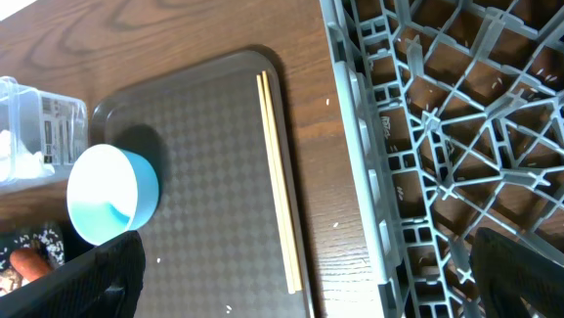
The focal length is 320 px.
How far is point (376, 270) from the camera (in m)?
0.21
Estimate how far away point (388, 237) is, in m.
0.24
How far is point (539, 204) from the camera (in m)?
0.26
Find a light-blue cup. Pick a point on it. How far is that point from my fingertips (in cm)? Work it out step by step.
Where the fingertips would meet: at (309, 257), depth ≈ 9.5 cm
Light-blue cup: at (113, 182), depth ≈ 42.5 cm
Ahead = object depth - fingertip depth = 42.5 - 9.5 = 33.0 cm
Right of the fingertips ≈ -26.4 cm
Down from the fingertips ≈ 2.2 cm
Total distance = sqrt(ahead^2 + right^2 + down^2) = sqrt(33.0^2 + (-26.4)^2 + 2.2^2) = 42.3 cm
